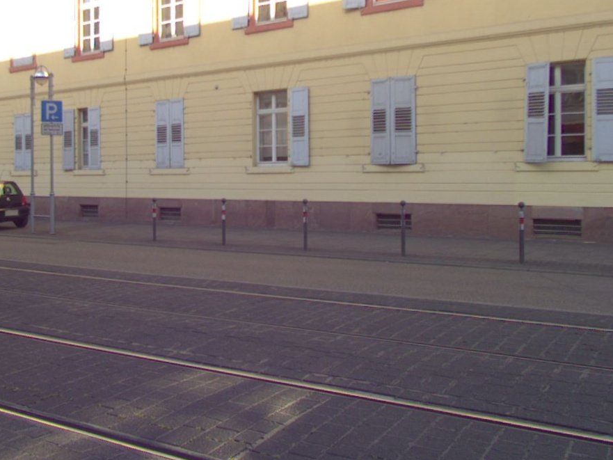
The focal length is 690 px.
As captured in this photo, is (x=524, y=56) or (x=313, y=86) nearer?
(x=524, y=56)

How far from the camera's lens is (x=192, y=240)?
54.7 ft

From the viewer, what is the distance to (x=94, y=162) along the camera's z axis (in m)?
22.0

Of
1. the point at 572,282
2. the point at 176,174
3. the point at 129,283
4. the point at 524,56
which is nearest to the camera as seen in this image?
the point at 129,283

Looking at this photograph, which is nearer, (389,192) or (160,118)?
(389,192)

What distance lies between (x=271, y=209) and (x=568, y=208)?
7.06 m

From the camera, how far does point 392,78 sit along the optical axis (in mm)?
16848

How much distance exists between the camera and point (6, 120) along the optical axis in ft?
79.5

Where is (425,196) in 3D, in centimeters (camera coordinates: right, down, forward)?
(268, -77, 1685)

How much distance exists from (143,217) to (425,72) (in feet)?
31.1

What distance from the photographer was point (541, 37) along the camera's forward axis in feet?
50.6

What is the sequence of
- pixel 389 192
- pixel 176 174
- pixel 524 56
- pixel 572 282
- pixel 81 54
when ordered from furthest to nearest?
pixel 81 54
pixel 176 174
pixel 389 192
pixel 524 56
pixel 572 282

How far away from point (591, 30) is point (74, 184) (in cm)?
1567

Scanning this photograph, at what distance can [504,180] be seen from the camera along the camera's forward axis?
1601 cm

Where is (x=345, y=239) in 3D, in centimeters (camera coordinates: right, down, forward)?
(83, 20, 1622)

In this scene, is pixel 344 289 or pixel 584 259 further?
pixel 584 259

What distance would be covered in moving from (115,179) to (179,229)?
368cm

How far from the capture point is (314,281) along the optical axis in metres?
10.3

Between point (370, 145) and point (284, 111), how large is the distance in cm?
272

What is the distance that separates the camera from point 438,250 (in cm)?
1423

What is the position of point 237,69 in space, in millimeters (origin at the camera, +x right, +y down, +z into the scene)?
(-1899, -4310, 19032)

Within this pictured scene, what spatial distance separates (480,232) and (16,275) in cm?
1034

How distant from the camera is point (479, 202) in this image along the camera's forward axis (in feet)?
53.4
